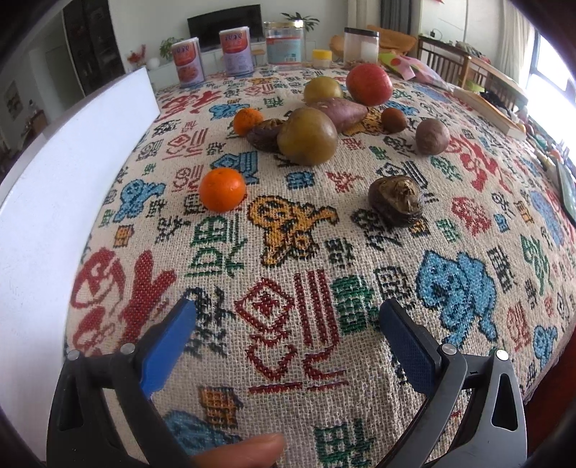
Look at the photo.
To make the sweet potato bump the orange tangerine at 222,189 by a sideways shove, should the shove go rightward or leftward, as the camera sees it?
Leftward.
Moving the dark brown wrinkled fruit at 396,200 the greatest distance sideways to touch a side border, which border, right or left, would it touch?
Left.
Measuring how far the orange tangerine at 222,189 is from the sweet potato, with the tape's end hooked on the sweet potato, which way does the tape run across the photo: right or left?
Left.
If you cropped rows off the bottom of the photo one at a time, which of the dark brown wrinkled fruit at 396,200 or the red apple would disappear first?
The dark brown wrinkled fruit.
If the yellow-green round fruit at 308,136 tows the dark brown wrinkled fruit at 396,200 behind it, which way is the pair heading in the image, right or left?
Left.
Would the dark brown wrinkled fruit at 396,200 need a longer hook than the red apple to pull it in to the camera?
No.
